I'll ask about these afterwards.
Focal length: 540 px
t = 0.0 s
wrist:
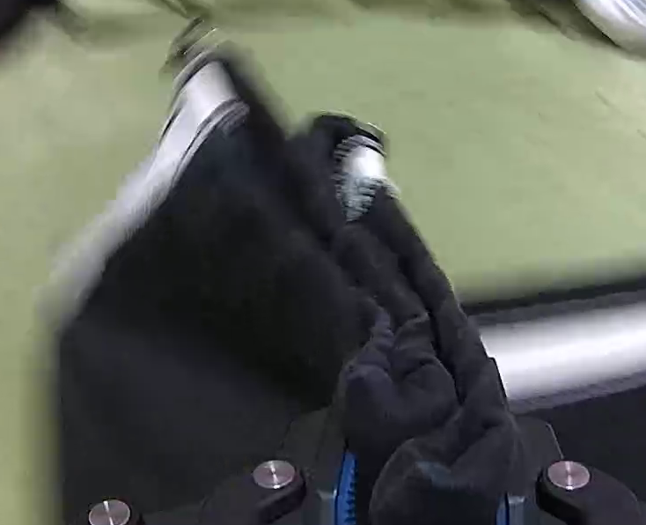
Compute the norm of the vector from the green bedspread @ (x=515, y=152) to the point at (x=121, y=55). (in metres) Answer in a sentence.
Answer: The straight-line distance between the green bedspread @ (x=515, y=152) and the point at (x=121, y=55) is 0.528 m.
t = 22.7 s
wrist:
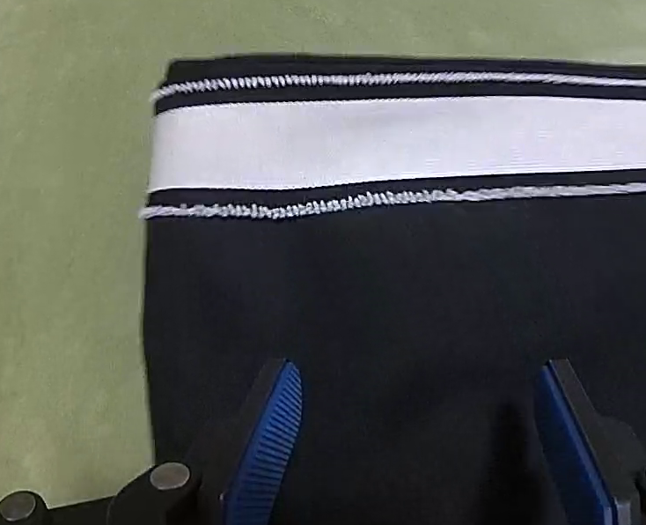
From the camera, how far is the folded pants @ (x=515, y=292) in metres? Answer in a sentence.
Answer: Looking through the camera, the folded pants @ (x=515, y=292) is about 0.146 m away.
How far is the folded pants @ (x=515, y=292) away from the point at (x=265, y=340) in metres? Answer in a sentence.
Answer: The actual distance between the folded pants @ (x=515, y=292) and the point at (x=265, y=340) is close to 0.071 m.
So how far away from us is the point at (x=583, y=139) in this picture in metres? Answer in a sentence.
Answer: The point at (x=583, y=139) sits 0.164 m from the camera.
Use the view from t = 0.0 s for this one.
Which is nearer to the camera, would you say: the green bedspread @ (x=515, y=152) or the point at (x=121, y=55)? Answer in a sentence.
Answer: Looking at the green bedspread @ (x=515, y=152) and the point at (x=121, y=55), what sits nearer the lens is the green bedspread @ (x=515, y=152).
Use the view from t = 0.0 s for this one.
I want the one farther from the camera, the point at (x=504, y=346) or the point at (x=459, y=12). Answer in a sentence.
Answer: Seen from the camera, of the point at (x=504, y=346) and the point at (x=459, y=12) the further one is the point at (x=459, y=12).
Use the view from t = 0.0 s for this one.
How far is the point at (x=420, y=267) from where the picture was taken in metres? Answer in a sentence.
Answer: Along the camera's viewing axis, the point at (x=420, y=267) is 0.127 m out.
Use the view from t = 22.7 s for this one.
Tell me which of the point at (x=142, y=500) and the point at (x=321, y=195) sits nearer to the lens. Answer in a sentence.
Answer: Looking at the point at (x=142, y=500) and the point at (x=321, y=195), the camera sits closer to the point at (x=142, y=500).
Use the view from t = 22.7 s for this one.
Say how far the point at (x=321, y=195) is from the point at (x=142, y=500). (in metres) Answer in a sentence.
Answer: Measured point to point, the point at (x=321, y=195) and the point at (x=142, y=500) are 0.105 m apart.
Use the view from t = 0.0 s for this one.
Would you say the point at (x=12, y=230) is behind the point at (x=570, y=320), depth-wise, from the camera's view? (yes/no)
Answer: yes
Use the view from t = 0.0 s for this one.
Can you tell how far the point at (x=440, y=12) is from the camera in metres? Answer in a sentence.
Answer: Seen from the camera, the point at (x=440, y=12) lies at a depth of 0.678 m.
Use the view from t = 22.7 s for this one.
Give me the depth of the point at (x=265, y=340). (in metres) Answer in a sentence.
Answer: The point at (x=265, y=340) appears at a camera distance of 0.144 m.
